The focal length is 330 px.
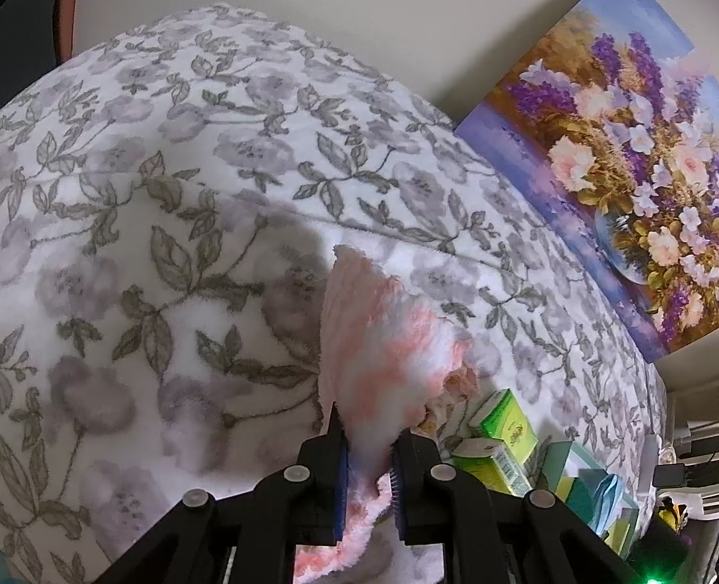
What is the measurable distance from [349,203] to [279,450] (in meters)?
0.206

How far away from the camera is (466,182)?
1.215 ft

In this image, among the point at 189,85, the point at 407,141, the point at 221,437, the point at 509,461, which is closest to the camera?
the point at 221,437

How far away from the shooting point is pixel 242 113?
277 millimetres

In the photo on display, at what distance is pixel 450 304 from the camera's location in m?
0.283

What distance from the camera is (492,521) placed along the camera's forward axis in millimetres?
53

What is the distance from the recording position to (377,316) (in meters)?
0.129

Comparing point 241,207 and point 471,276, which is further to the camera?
point 471,276

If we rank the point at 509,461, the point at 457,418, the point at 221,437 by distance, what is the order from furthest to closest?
the point at 457,418, the point at 509,461, the point at 221,437

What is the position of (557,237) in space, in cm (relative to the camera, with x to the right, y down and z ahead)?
(30.2, -9.1, 42.9)

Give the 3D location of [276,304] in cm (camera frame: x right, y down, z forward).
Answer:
(-5.7, 0.8, 21.9)

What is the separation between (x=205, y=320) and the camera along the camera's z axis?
0.639 ft

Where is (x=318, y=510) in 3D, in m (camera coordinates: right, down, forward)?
(-0.010, 0.052, 0.065)

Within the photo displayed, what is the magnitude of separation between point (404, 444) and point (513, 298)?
0.281 m

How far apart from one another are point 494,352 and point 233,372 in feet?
0.747

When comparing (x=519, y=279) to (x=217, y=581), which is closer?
(x=217, y=581)

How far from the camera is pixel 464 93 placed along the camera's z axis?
418mm

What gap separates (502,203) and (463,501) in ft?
1.318

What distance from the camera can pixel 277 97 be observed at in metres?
0.304

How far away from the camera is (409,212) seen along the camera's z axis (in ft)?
1.009

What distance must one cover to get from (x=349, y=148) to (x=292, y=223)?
0.413 ft

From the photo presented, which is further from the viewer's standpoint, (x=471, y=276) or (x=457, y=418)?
(x=471, y=276)

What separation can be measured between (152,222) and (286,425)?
6.87 inches
